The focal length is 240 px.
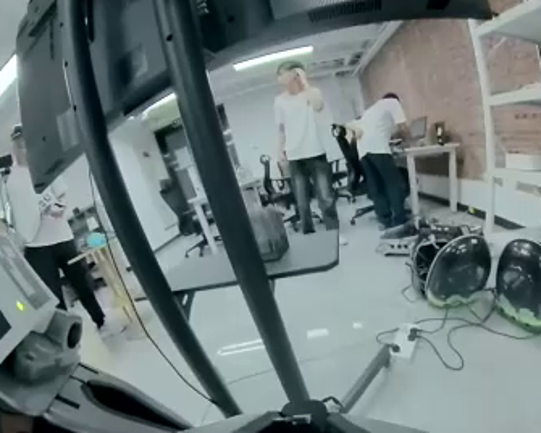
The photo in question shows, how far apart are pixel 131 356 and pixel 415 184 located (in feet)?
9.473

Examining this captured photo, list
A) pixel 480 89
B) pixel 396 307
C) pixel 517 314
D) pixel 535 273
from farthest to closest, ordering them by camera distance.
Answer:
1. pixel 480 89
2. pixel 396 307
3. pixel 517 314
4. pixel 535 273

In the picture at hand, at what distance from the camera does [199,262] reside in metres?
0.613

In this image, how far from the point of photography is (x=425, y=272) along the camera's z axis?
108.5 centimetres

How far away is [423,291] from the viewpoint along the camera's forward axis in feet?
3.537

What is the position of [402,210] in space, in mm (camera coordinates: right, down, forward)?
(1201, -101, 2105)

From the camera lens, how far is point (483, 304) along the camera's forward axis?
35.00 inches

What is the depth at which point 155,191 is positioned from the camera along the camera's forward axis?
17.333 ft

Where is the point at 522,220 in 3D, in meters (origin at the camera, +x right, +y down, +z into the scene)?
(2.001, -0.120, 1.430)

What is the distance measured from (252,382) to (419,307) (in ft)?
2.976

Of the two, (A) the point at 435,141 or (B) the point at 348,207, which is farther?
(B) the point at 348,207

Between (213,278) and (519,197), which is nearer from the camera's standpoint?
(213,278)

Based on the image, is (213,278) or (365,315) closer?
(213,278)

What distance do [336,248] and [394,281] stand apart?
3.759 feet

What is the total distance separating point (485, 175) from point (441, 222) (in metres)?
0.642

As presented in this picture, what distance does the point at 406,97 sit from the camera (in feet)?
10.530

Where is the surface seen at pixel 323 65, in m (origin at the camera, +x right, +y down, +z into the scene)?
(0.960, -3.081, 4.809)

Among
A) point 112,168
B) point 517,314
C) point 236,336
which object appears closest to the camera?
point 112,168

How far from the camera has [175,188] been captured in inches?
137.92

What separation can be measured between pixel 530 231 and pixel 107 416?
2059mm

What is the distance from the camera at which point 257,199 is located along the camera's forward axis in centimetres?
381.8

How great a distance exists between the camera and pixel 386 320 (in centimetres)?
103.0

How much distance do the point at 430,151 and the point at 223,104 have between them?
15.156ft
